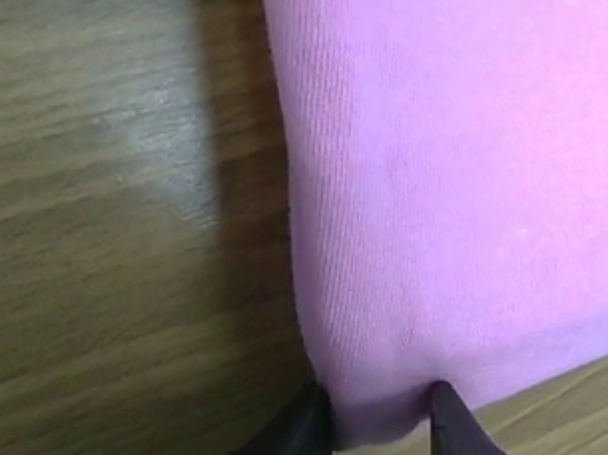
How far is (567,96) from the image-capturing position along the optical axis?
0.455ft

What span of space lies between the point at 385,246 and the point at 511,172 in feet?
0.09

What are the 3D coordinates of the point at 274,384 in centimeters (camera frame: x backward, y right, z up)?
(-14.4, -0.5, -2.9)

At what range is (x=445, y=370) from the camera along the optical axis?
14.2 centimetres

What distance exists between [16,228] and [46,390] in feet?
0.09

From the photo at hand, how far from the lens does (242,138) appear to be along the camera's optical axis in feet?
0.41

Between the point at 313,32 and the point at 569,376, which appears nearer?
the point at 313,32

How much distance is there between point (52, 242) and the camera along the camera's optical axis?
11.7 cm

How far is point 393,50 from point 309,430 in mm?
59

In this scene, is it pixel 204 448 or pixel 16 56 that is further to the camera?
pixel 204 448

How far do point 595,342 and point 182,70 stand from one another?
4.05 inches

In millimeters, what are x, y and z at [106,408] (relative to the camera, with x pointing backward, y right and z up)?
(-129, -32, -29)

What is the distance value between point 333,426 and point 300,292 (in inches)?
1.09

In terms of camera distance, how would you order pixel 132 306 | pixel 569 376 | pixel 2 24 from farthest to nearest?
pixel 569 376 → pixel 132 306 → pixel 2 24

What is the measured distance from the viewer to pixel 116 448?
13.3cm

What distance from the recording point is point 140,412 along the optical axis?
132 millimetres

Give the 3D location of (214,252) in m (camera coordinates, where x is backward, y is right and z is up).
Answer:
(-0.130, -0.014, -0.004)

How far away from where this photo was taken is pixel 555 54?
13.5 cm

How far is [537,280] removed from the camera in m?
0.15

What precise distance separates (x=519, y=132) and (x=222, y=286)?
0.06m

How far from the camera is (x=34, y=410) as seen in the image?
0.12 m

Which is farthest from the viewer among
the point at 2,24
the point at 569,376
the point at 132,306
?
the point at 569,376

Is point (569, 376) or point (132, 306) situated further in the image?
point (569, 376)
